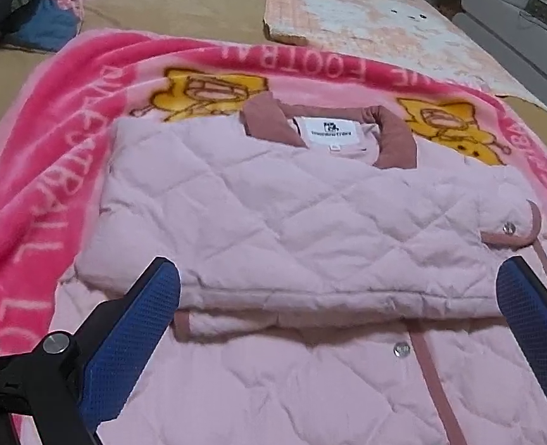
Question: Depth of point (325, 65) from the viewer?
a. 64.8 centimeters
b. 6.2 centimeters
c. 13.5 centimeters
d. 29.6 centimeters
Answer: a. 64.8 centimeters

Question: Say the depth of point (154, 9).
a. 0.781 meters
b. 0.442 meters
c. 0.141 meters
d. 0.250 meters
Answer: a. 0.781 meters

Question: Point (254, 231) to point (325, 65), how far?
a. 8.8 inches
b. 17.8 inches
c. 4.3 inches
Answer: b. 17.8 inches

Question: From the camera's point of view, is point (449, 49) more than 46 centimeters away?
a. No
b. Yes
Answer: b. Yes

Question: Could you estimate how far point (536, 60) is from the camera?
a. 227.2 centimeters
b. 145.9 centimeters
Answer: b. 145.9 centimeters

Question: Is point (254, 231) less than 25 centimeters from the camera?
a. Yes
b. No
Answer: b. No

